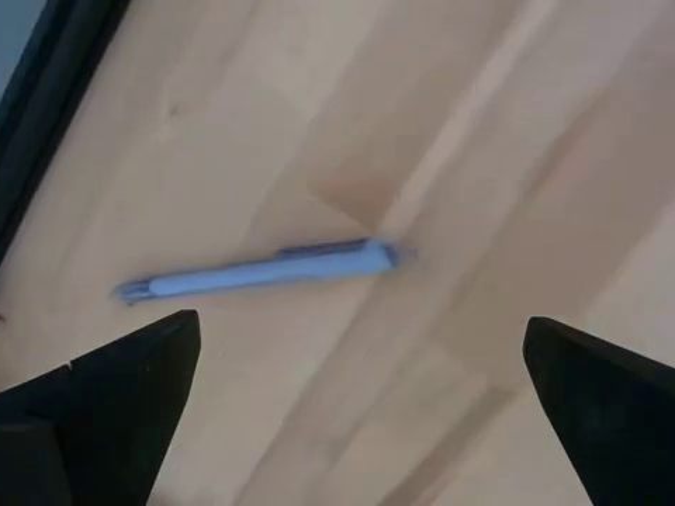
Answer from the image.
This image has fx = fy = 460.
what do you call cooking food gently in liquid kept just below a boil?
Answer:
simmering
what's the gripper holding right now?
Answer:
nothing
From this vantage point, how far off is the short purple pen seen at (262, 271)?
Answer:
Measured from the camera, the short purple pen seen at (262, 271) is 8.0 inches away.
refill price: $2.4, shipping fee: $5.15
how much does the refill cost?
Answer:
the refill costs $2.4.
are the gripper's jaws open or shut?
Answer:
the jaws are open.
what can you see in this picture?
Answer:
there's a bluish pen on a pale wooden surface, two black gripper fingers, and part of a dark-edged object in the top left corner.
